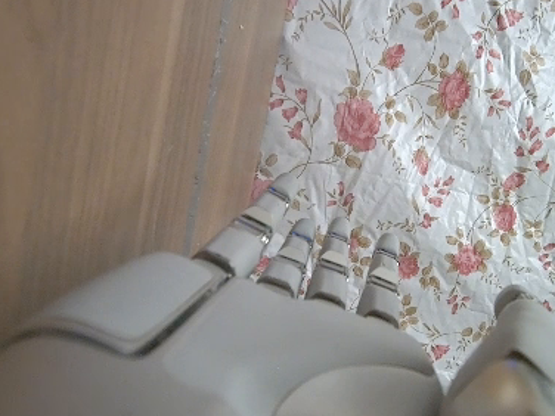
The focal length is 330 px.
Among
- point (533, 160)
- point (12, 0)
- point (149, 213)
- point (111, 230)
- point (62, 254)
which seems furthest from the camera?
point (533, 160)

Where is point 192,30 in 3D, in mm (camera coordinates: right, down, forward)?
(-49, -104, 233)

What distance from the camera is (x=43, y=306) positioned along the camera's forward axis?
156 mm

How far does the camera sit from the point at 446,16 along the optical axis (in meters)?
0.501

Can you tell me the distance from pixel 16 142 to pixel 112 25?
0.062 meters

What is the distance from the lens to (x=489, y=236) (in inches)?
20.91

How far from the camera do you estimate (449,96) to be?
0.515 metres

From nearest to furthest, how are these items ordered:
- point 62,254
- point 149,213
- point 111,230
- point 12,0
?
point 12,0
point 62,254
point 111,230
point 149,213

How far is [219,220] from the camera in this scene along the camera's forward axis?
15.39 inches

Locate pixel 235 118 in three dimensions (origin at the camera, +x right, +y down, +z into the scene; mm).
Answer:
(-39, -86, 372)

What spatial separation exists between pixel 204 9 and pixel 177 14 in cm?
3.9

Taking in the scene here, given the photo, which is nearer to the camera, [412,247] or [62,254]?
[62,254]

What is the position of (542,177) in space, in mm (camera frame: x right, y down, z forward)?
(482, -54, 506)

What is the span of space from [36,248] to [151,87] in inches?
3.70

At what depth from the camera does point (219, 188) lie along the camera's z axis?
14.35 inches

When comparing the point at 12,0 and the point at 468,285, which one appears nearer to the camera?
the point at 12,0

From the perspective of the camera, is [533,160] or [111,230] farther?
[533,160]

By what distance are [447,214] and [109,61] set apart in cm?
52.8

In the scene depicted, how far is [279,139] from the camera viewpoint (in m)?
0.551

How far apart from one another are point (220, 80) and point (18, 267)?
20.5cm

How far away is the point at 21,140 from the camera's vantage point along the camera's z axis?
0.131 m

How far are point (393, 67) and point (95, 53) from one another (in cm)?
47.8

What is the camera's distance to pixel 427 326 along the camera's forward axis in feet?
1.849
